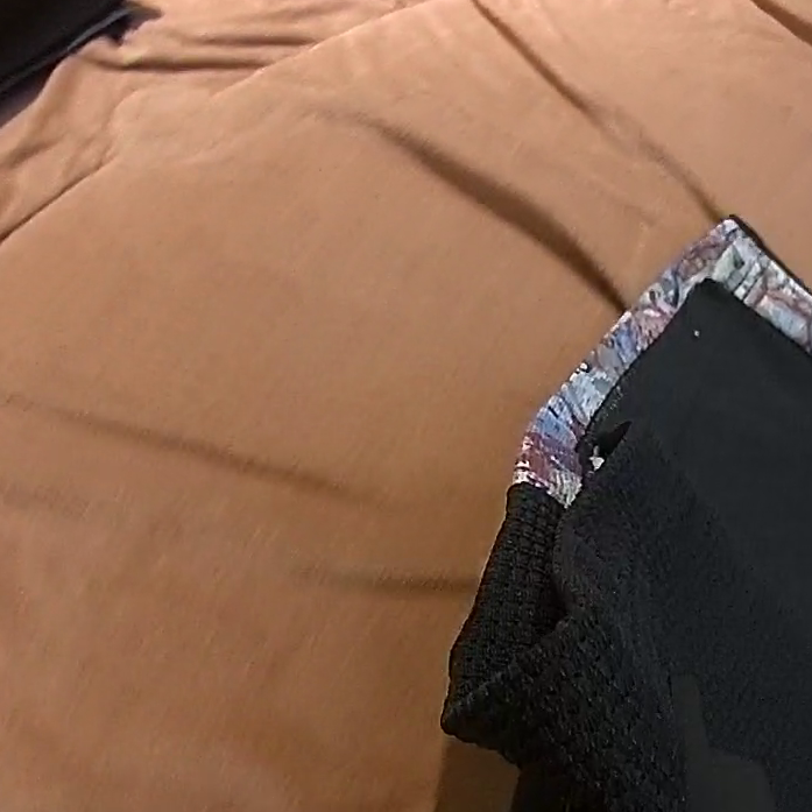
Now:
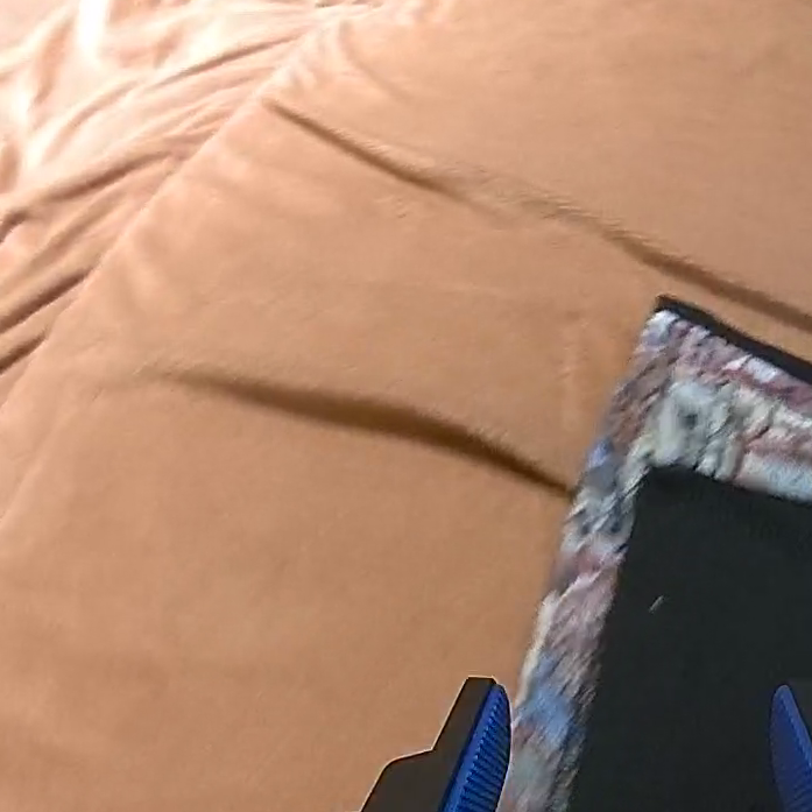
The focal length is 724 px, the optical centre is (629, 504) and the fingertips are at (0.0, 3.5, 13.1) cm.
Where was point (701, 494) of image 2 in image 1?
[730, 306]
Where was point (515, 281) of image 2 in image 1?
[621, 186]
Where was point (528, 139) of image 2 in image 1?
[648, 112]
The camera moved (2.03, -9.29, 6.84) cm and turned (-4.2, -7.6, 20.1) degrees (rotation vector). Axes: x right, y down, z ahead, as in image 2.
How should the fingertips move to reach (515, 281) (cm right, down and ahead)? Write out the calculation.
Match in image 1: (621, 186)
Lens distortion: too large to triangulate
Estimated depth ≈ 24.4 cm
Right of the camera ≈ -4.0 cm
Down from the camera ≈ -7.9 cm
Offset = (right, down, depth) − fingertips = (-4.0, -7.9, 24.4) − (0.0, 3.5, 13.1) = (-4.0, -11.4, 11.3) cm
Between the fingers? no
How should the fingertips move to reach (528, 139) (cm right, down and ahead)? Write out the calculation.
Match in image 1: (648, 112)
Lens distortion: too large to triangulate
Estimated depth ≈ 28.2 cm
Right of the camera ≈ -4.4 cm
Down from the camera ≈ -15.8 cm
Offset = (right, down, depth) − fingertips = (-4.4, -15.8, 28.2) − (0.0, 3.5, 13.1) = (-4.4, -19.3, 15.1) cm
Between the fingers? no
